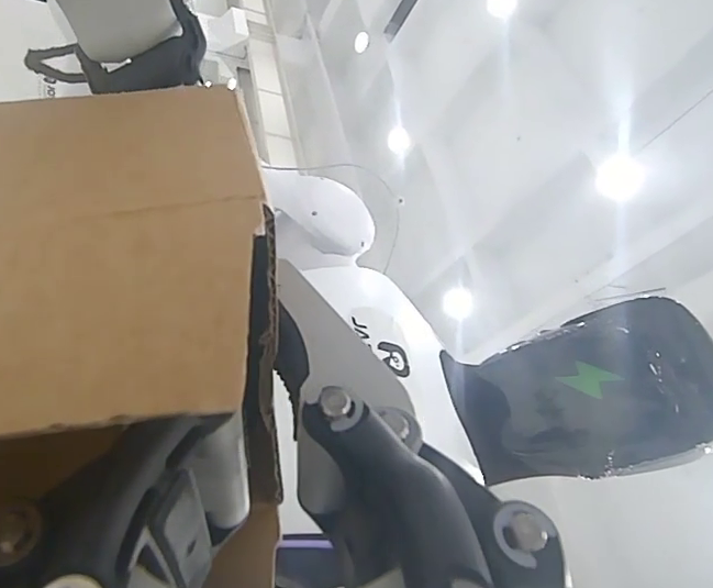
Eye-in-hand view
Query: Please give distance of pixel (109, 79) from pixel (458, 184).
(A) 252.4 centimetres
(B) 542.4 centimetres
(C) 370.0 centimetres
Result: B
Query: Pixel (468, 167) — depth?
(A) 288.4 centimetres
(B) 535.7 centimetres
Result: B
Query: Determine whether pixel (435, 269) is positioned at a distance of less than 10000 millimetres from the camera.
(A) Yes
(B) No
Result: A
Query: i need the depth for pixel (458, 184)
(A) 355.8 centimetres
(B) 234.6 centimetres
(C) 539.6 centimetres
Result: C
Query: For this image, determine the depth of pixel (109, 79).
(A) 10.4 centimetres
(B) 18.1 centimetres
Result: B
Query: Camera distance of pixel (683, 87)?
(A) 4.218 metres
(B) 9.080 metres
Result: A
